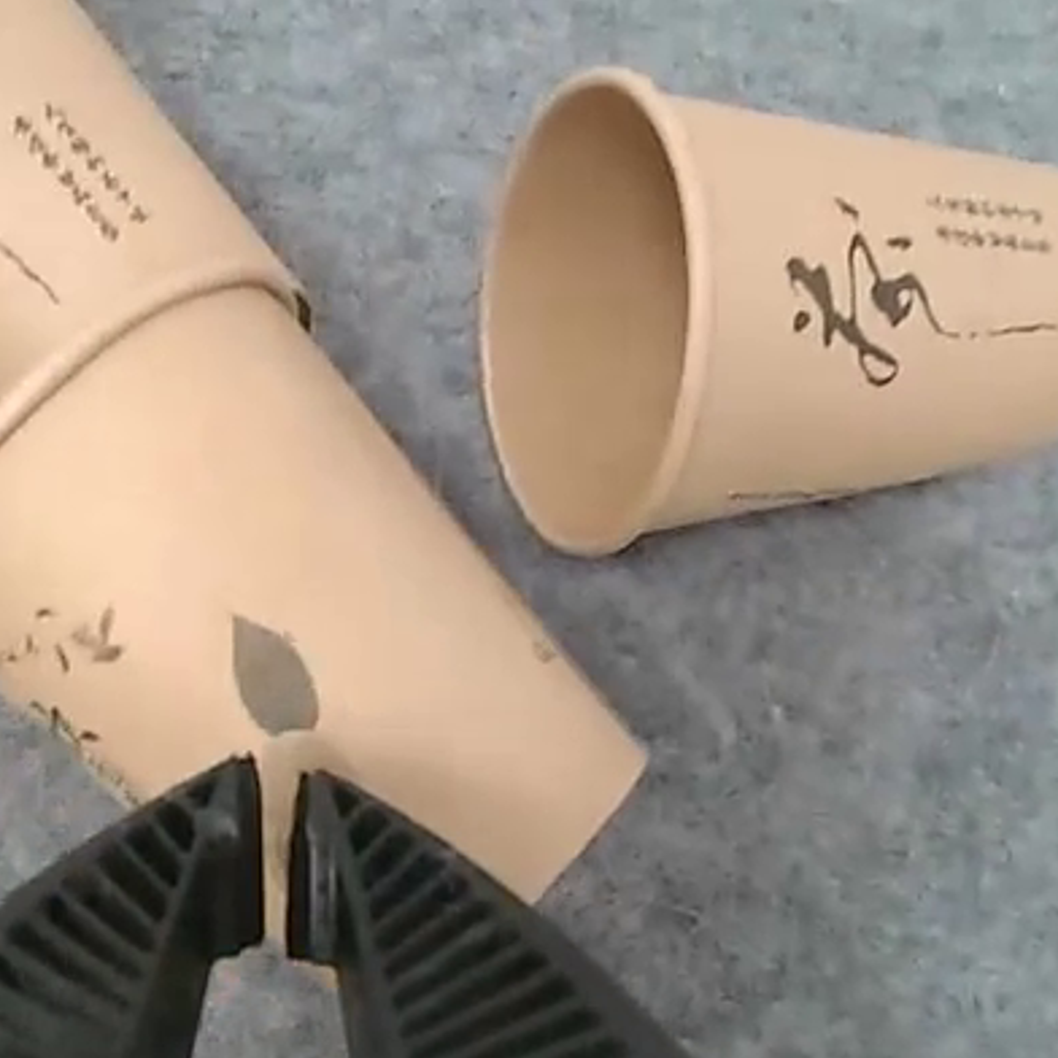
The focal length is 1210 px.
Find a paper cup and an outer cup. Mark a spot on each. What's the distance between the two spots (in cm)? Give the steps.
Paper cup: at (179, 546), depth ≈ 14.3 cm
Outer cup: at (748, 309), depth ≈ 15.7 cm
Offset in the image plane ≈ 7.8 cm
Depth offset = 15.7 − 14.3 = 1.4 cm
Total distance = √(offset in the image plane² + depth offset²) = √(7.8² + 1.4²) = 7.9 cm
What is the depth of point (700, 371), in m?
0.16
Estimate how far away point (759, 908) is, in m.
0.19
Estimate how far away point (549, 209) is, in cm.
20.4
